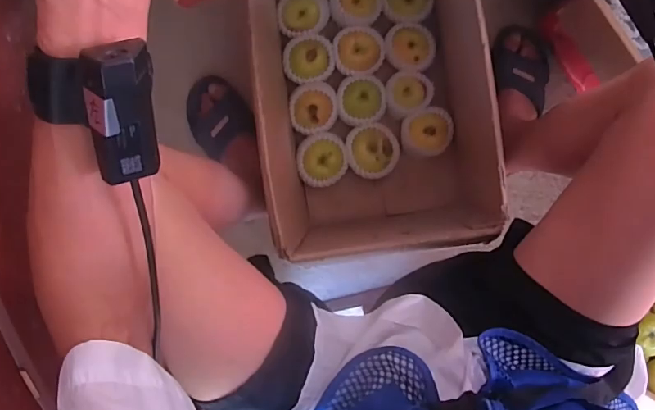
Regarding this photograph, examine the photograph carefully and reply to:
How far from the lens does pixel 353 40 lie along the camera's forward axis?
2.374ft

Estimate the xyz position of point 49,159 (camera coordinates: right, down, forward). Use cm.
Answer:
(-15.4, -2.1, 24.5)

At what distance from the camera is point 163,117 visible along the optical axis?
34.24 inches

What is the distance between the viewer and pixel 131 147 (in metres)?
0.228

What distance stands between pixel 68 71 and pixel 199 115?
0.572m

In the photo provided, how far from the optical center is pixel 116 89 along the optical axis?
20.5cm

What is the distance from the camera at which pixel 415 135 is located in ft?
2.455

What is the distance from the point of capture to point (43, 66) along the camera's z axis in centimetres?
22.6

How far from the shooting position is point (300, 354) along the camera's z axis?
0.449 m

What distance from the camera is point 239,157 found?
2.474 feet

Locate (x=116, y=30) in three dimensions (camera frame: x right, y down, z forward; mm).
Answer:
(-111, -85, 230)

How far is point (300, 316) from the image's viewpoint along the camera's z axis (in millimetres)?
470

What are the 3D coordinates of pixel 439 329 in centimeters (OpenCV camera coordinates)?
(10.7, 12.4, 47.8)
